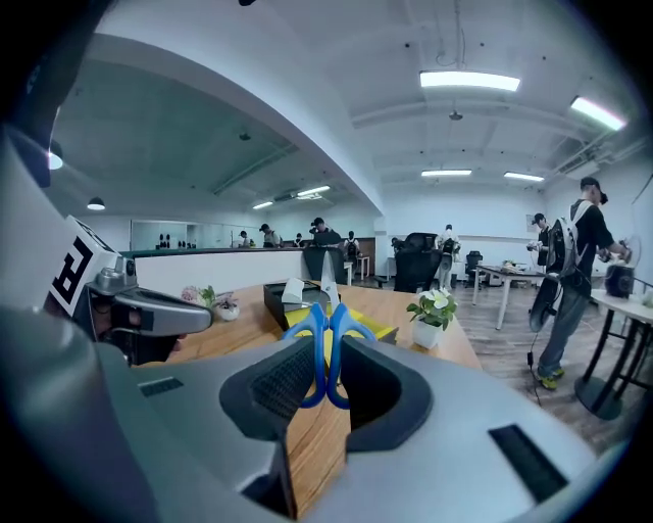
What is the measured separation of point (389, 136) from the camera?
2653mm

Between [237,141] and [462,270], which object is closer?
[237,141]

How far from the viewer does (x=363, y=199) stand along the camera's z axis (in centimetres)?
336.2

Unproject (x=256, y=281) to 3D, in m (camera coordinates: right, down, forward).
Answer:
(-0.436, 0.120, 0.889)

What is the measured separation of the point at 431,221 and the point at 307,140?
4.090 metres

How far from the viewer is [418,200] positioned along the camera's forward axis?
13.281 feet

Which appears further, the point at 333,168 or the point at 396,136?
the point at 396,136

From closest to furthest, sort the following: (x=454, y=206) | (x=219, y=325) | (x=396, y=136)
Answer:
(x=219, y=325) → (x=396, y=136) → (x=454, y=206)

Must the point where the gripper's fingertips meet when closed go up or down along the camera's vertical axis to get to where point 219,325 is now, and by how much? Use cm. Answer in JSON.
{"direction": "down", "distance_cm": 14.0}

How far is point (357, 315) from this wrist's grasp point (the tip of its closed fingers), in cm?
35.9

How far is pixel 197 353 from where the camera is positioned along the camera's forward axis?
25.4cm

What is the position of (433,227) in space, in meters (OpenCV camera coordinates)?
(3.027, -0.994, 3.900)

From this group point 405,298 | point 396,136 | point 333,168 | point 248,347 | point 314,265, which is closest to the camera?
point 248,347

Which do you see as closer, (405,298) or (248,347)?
(248,347)

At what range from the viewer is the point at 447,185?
140.55 inches

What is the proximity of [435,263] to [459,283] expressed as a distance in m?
3.652

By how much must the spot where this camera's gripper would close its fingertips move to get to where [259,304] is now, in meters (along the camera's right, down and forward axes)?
(-0.272, 0.123, 0.480)

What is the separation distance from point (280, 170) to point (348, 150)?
2.655 metres

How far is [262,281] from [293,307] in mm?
600

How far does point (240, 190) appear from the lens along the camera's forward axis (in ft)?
17.137

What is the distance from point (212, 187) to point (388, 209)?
20.304ft

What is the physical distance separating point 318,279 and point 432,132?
3.696 m

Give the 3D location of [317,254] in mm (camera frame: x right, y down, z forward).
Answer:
(-90, -60, 1351)

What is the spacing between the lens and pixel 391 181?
432.2 cm

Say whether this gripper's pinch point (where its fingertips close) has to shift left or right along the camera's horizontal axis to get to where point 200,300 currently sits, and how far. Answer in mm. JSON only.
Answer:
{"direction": "left", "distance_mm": 430}

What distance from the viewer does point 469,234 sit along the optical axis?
3.366 meters

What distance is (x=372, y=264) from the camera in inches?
199.95
